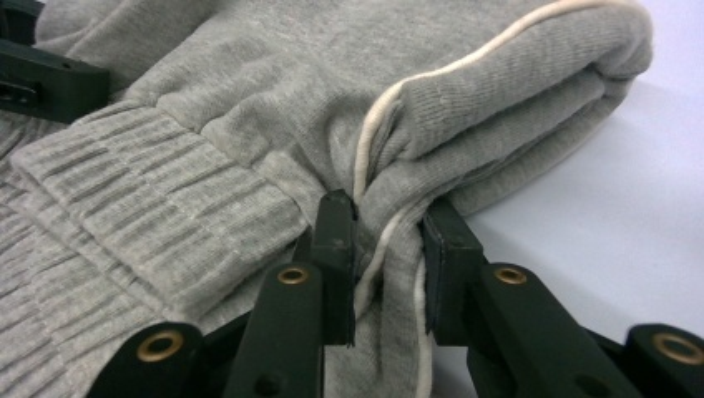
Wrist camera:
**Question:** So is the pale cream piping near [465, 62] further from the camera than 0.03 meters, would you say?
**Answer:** Yes.

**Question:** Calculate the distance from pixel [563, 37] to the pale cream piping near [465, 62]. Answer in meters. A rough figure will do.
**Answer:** Roughly 0.02 meters.

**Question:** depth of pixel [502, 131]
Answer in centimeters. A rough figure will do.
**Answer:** Roughly 8 centimeters.

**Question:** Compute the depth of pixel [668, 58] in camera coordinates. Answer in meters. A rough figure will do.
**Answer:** Roughly 0.12 meters.

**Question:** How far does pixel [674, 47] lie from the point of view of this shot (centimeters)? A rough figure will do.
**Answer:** Roughly 12 centimeters.

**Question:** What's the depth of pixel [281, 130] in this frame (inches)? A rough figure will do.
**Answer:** Roughly 4 inches.

